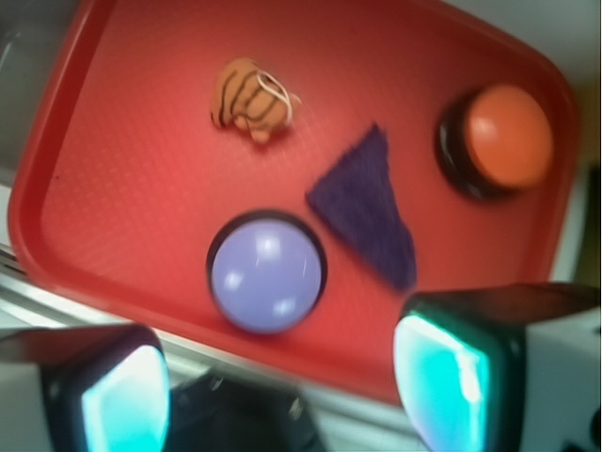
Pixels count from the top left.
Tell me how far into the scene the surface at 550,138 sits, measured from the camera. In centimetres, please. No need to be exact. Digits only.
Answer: 21
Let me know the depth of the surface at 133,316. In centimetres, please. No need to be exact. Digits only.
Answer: 22
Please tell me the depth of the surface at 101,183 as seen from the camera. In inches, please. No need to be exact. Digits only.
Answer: 9
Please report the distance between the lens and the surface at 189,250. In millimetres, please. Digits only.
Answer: 237
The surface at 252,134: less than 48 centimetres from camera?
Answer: Yes.
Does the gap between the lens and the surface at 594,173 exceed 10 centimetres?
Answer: Yes.
